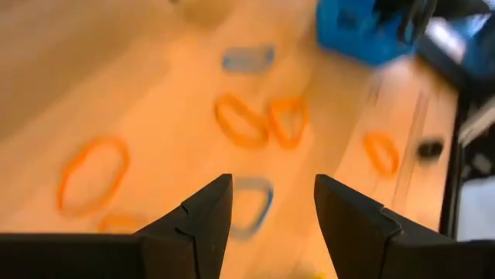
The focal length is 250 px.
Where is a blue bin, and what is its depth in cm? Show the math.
Position in the image: (349, 34)
Endpoints: (317, 32), (397, 32)
Size in pixels = 397 - 317 = 80 px
Physical size: about 11.2 cm
Distance from the camera = focal length * physical size / size in pixels = 250 * 11.2 / 80 = 35.0 cm
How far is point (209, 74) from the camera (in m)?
0.298
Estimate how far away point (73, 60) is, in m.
0.243
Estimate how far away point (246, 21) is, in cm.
35.0
